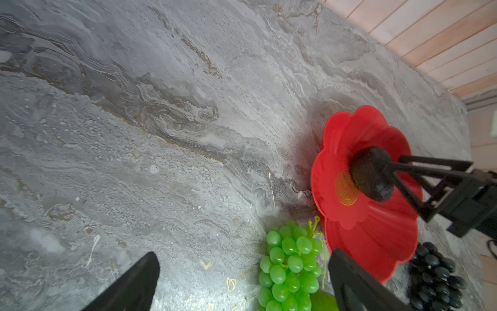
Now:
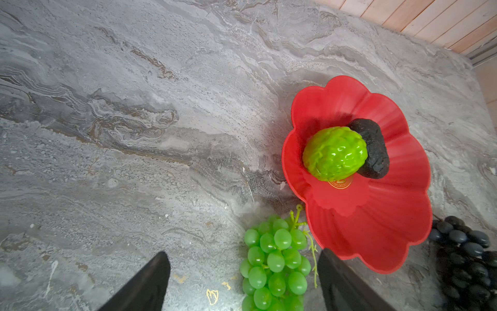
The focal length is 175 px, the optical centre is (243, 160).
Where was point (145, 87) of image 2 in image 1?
[191, 80]
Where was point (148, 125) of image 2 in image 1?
[191, 118]
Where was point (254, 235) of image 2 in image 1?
[276, 237]
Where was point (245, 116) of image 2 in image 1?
[277, 124]
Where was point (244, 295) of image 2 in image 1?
[257, 286]
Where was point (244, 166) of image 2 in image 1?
[270, 172]
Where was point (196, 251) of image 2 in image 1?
[222, 242]
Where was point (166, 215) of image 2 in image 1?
[199, 207]
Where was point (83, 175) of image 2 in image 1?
[128, 158]
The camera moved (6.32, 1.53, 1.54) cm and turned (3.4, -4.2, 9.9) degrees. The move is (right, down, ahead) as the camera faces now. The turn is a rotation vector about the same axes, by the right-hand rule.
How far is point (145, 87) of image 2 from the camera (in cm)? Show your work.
Same point in image 1: (191, 80)
Lens distortion: small, but non-square pixels can throw off triangulation
Estimated depth ≈ 23.7 cm
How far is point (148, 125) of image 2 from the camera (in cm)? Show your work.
Same point in image 1: (191, 118)
Lens distortion: small
With the camera's turn undone = (191, 118) rotated by (-3.4, 4.2, -9.9) degrees = (200, 138)
Parallax in x = 200 − 148 = 52 px
Pixels from centre = 200 − 243 = -43 px
Depth = (focal length × move right − pixels from centre × move ahead) ÷ parallax = (175 × 6.32 − (-43) × 1.54) ÷ 52 = (1106 − (-66.22)) ÷ 52 = 1172.22 ÷ 52 = 22.5 cm
